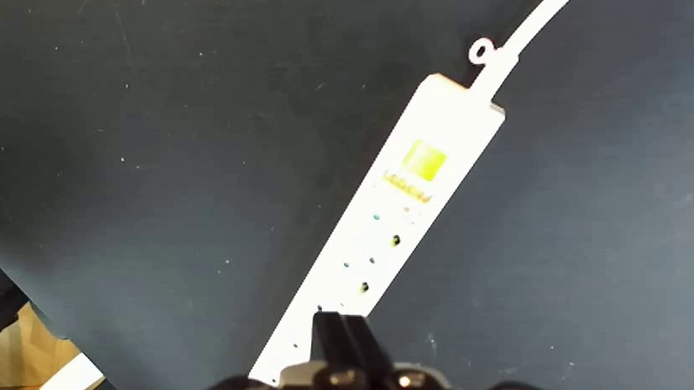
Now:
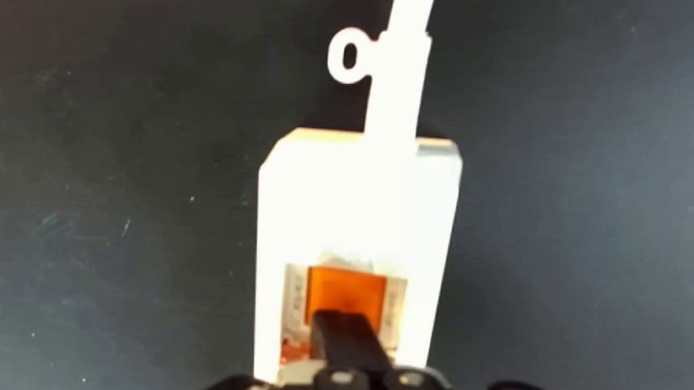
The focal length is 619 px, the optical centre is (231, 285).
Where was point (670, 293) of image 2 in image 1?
[564, 222]
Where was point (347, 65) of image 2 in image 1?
[478, 55]
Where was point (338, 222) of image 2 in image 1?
[440, 122]
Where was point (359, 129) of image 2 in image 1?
[467, 86]
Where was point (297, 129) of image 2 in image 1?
[438, 73]
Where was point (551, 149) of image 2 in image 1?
[545, 133]
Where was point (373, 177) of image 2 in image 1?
[465, 108]
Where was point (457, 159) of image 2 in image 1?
[502, 118]
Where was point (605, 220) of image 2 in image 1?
[552, 176]
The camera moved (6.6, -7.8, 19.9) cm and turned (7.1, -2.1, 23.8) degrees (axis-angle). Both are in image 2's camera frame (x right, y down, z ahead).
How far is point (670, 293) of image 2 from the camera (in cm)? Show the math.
Same point in image 1: (564, 222)
Lens distortion: small
With the camera's turn undone = (564, 222) rotated by (-7.1, 2.1, -23.8) degrees = (548, 163)
Parallax in y = 163 - 293 = -130 px
Pixels from centre = 163 - 285 = -122 px
Depth = (focal length × move down - pixels from centre × move ahead) / parallax = (619 × (-7.8) - (-122) × 19.9) / (-130) = (-4828.2 - (-2427.8)) / (-130) = -2400.4 / (-130) = 18.5 cm
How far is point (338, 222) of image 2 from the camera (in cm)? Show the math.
Same point in image 1: (440, 122)
Lens distortion: small
With the camera's turn undone = (440, 122) rotated by (-7.1, 2.1, -23.8) degrees = (391, 126)
Parallax in y = 126 - 222 = -96 px
Pixels from centre = 126 - 285 = -159 px
Depth = (focal length × move down - pixels from centre × move ahead) / parallax = (619 × (-7.8) - (-159) × 19.9) / (-96) = (-4828.2 - (-3164.1)) / (-96) = -1664.1 / (-96) = 17.3 cm
